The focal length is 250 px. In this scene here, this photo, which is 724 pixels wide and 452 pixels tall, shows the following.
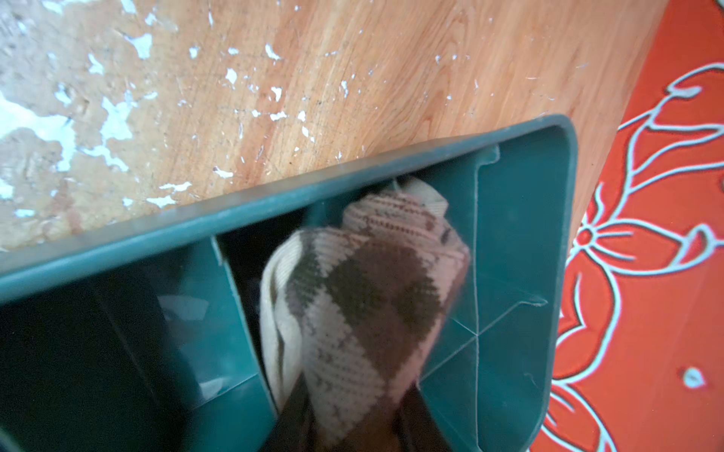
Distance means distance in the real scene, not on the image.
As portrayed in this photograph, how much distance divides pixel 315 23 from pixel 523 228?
0.582ft

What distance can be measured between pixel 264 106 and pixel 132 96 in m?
0.06

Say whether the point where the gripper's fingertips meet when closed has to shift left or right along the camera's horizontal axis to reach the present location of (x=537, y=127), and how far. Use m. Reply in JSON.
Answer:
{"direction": "right", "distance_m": 0.090}

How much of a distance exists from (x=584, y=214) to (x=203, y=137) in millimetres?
507

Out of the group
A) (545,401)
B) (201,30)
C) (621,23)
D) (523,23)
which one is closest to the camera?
(201,30)

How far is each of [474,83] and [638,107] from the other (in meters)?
0.36

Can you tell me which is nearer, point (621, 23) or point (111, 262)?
point (111, 262)

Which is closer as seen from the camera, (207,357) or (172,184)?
(172,184)

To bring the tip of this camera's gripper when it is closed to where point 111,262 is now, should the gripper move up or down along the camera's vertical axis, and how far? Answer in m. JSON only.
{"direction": "up", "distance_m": 0.042}

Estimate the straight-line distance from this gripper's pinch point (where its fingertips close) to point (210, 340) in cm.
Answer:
10.0

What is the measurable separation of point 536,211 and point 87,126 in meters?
0.24

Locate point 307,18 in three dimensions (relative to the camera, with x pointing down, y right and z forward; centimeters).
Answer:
(-10.3, -2.5, 13.9)

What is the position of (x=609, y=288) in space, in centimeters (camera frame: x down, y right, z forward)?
(9.0, 35.4, 35.0)

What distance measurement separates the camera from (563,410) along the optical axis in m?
0.35

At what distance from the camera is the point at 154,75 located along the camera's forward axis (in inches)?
4.48

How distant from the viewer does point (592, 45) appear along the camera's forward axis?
0.29 m

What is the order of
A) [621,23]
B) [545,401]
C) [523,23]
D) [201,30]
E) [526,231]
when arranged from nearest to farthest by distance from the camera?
[201,30] < [526,231] < [545,401] < [523,23] < [621,23]

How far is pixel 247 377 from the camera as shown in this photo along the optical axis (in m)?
0.17

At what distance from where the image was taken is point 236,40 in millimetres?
126

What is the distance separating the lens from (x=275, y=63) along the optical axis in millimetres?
136

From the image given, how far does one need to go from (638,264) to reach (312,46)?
0.47m

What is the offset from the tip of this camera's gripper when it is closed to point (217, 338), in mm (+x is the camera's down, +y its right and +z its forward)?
(16, -79, 55)

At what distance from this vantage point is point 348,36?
0.15m

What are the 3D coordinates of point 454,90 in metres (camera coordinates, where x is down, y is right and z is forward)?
(-0.096, 0.080, 0.201)

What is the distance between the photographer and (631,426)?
0.30m

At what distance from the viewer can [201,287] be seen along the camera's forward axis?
0.458 ft

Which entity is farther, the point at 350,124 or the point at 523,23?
the point at 523,23
